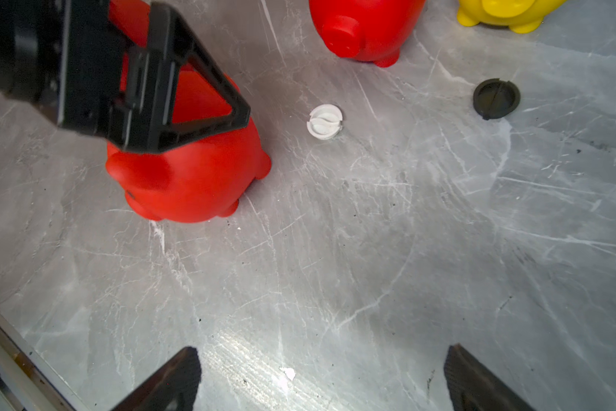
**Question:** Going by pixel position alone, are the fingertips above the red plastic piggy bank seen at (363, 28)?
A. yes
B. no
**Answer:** B

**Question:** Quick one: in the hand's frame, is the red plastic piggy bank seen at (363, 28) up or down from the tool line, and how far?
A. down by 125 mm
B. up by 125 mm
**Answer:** B

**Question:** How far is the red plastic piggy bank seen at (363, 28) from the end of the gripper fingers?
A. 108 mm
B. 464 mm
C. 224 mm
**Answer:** C

